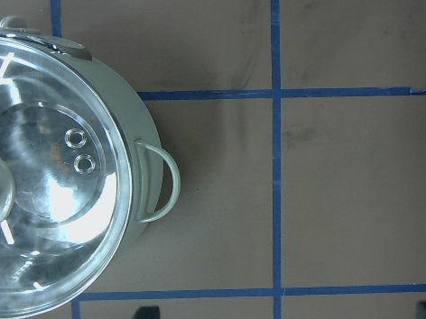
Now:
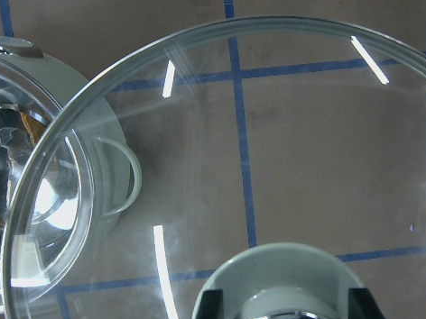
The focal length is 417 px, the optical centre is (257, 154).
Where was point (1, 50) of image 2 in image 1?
[55, 48]
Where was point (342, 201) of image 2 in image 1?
[371, 230]
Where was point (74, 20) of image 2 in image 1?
[122, 27]
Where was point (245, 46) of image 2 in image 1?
[289, 66]
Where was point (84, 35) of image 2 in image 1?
[130, 43]
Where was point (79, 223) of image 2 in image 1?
[115, 227]
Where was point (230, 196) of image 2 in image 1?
[259, 215]
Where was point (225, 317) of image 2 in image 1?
moved
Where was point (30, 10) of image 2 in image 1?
[81, 14]
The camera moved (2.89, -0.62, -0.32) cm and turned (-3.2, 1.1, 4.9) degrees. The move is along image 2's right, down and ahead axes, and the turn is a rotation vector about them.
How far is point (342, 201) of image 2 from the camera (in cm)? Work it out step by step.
In image 1: (371, 230)
Lens distortion: small
With the camera's turn undone = (371, 230) rotated by (3.2, -1.1, -4.9) degrees = (367, 196)
Parallax in x = 367 - 342 = 25 px
Pixels from centre = 367 - 257 = 110 px
Depth = (focal length * move right - pixels from centre * move ahead) / parallax = (417 * 2.89 - 110 * (-0.32)) / 25 = (1205.13 - (-35.2)) / 25 = 1240.33 / 25 = 49.6 cm
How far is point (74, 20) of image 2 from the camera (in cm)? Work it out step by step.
In image 1: (122, 27)
Lens distortion: small
With the camera's turn undone = (122, 27) rotated by (3.2, -1.1, -4.9) degrees = (99, 13)
Parallax in x = 99 - 74 = 25 px
Pixels from centre = 99 - 257 = -158 px
Depth = (focal length * move right - pixels from centre * move ahead) / parallax = (417 * 2.89 - (-158) * (-0.32)) / 25 = (1205.13 - 50.56) / 25 = 1154.57 / 25 = 46.2 cm
